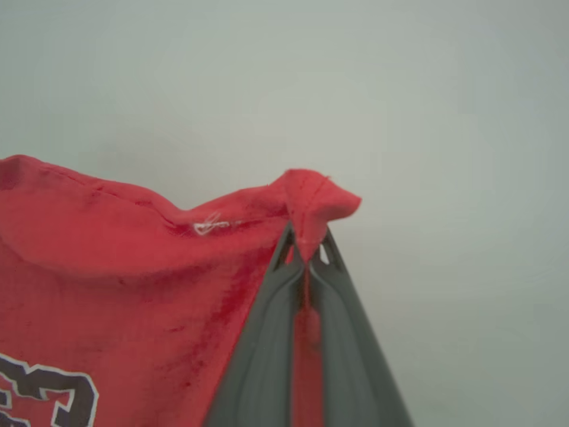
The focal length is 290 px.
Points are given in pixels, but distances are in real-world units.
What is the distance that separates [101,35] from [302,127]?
29.9cm

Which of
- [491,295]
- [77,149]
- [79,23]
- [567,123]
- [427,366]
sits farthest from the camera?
[77,149]

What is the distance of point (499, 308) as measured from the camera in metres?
0.288

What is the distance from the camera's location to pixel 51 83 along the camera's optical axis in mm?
442

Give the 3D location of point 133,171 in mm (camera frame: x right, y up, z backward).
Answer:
(-219, 62, -430)

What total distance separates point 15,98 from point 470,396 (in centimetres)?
80.7

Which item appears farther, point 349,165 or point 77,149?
point 77,149

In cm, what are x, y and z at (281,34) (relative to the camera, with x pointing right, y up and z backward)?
(-0.4, 21.5, -34.2)

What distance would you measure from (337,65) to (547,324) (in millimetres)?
351

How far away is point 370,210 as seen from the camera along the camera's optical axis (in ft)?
1.020

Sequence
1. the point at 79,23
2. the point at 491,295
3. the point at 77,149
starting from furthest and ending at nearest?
the point at 77,149
the point at 79,23
the point at 491,295

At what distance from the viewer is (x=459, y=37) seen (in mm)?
286

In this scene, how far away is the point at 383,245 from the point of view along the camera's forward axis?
0.317m

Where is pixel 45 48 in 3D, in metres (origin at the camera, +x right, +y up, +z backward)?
(-0.350, 0.242, -0.426)

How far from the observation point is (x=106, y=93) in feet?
1.330

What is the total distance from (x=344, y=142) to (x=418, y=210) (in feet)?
0.343

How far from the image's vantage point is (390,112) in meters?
0.274

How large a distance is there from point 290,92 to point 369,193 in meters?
0.137

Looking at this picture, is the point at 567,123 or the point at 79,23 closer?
the point at 567,123

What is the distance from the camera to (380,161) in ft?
0.955

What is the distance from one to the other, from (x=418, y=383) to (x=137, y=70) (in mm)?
537

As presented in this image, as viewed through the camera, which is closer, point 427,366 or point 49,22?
point 427,366

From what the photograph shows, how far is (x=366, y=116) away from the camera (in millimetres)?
283
